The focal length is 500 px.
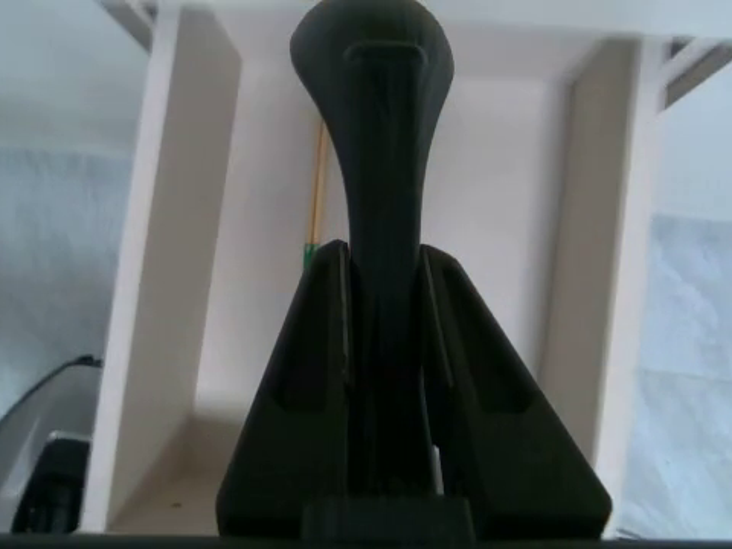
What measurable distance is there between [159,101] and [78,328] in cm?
67.7

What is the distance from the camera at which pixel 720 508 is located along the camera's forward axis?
0.77 metres

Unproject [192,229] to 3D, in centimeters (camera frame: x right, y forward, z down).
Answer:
(-15.2, 42.8, -4.0)

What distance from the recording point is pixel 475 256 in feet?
1.51

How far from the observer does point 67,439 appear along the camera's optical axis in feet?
2.00

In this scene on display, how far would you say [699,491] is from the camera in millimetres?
776

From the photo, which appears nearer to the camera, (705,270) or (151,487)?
(151,487)

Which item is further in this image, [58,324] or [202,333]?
[58,324]

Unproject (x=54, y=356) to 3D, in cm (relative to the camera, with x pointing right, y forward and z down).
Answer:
(-57.4, 88.4, 15.0)

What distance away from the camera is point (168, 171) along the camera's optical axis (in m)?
0.38

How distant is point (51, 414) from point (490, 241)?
578 millimetres

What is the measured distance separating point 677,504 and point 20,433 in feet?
3.14

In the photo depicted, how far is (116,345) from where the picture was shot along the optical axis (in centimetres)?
35.3

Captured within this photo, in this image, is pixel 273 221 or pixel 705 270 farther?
pixel 705 270

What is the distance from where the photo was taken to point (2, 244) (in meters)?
0.89

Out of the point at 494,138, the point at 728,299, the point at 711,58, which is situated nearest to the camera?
the point at 711,58

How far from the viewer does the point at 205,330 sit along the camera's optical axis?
471 millimetres

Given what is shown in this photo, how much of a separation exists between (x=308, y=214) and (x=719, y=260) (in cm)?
64.5

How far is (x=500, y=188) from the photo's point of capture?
46.1 centimetres

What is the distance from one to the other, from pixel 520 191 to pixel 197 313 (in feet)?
1.04

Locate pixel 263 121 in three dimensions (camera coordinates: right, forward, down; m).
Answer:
(-0.101, 0.478, -0.150)

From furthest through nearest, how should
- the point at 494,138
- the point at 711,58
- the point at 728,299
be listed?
the point at 728,299, the point at 494,138, the point at 711,58

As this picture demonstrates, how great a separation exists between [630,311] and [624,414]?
7.2 cm
